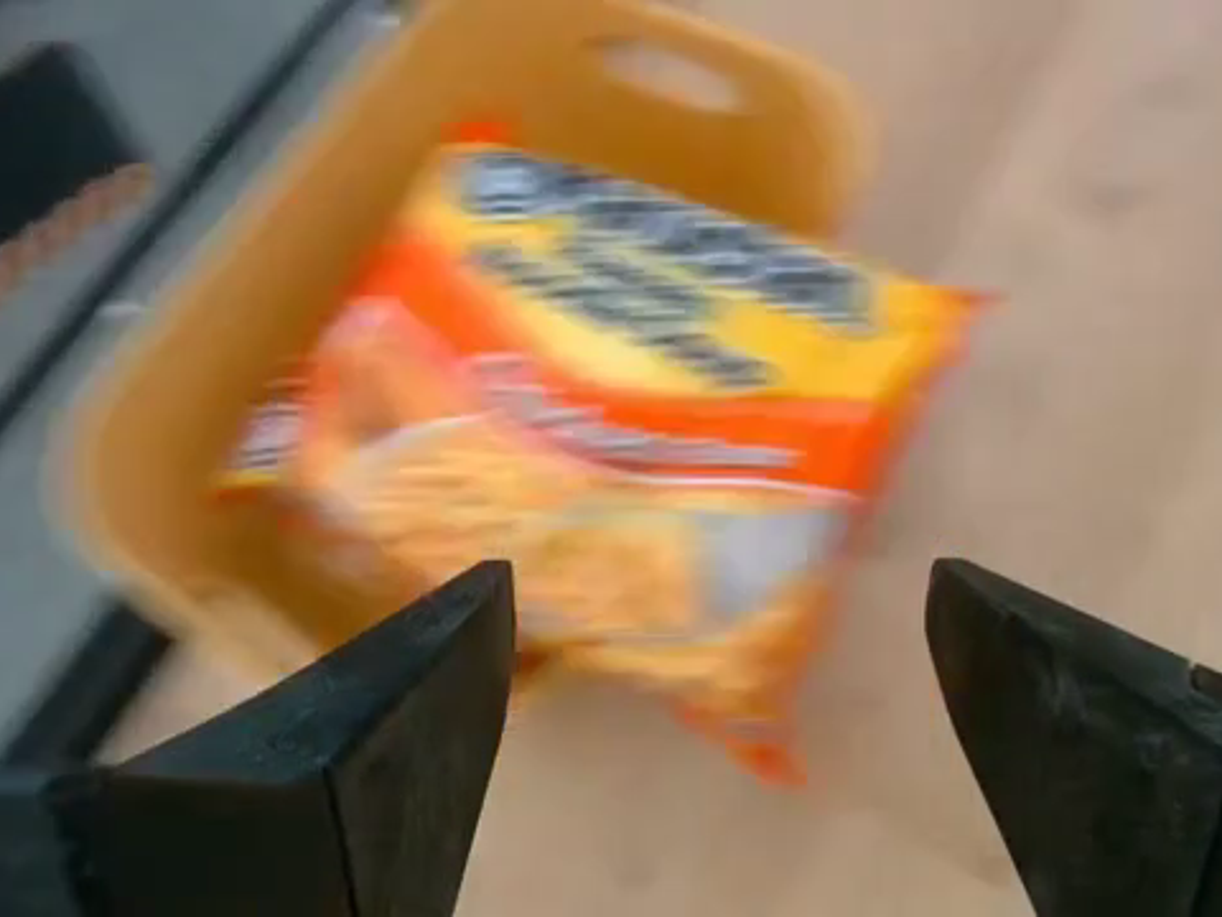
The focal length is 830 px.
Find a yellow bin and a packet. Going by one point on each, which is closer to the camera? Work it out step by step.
Yellow bin: pixel (495, 59), depth ≈ 25.3 cm
Packet: pixel (619, 380), depth ≈ 17.1 cm
Compare the depths: 17.1 < 25.3
Closer to the camera: packet
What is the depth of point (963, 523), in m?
0.245
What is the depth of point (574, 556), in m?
0.160
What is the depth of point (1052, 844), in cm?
8.0
